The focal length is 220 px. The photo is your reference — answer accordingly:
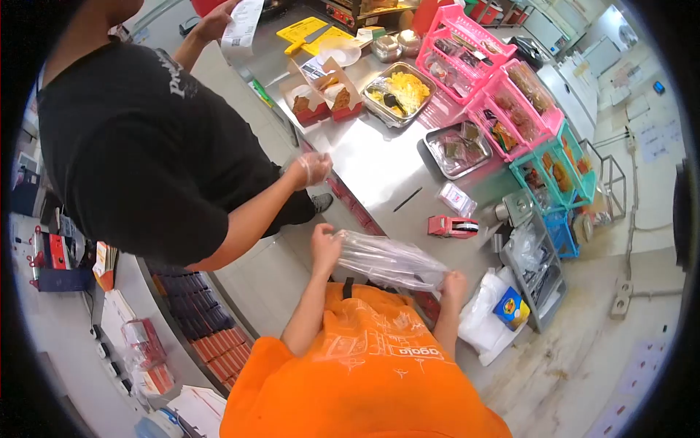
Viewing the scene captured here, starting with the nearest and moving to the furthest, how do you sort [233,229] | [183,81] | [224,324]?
[183,81], [233,229], [224,324]

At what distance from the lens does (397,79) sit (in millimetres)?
783

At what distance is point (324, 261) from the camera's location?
1.563ft

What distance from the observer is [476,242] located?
0.750 meters

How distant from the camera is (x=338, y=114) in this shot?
0.734 metres

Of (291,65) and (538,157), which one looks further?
(291,65)

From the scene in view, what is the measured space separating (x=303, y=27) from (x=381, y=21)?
0.410 m

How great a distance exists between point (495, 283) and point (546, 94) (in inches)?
30.12

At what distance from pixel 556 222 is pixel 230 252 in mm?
1342

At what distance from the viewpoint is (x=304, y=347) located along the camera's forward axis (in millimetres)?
368

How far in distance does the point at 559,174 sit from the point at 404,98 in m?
0.763

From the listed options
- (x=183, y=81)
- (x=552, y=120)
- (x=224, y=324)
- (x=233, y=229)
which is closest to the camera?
(x=183, y=81)

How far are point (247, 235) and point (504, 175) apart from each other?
3.231 ft

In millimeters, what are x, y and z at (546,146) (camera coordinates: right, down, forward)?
(770, -278, 603)

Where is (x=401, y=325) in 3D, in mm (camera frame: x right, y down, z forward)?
(89, 201, 370)

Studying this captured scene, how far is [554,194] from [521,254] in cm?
34.4

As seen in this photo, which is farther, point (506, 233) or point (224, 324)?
point (224, 324)

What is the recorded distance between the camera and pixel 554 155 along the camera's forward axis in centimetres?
61.6

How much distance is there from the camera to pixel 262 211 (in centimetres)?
40.7

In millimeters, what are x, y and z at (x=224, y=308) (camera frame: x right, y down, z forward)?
(-833, 593, 1184)

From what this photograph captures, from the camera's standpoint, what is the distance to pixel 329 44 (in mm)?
754

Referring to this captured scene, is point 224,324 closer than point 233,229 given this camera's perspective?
No

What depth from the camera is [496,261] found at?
0.733 m
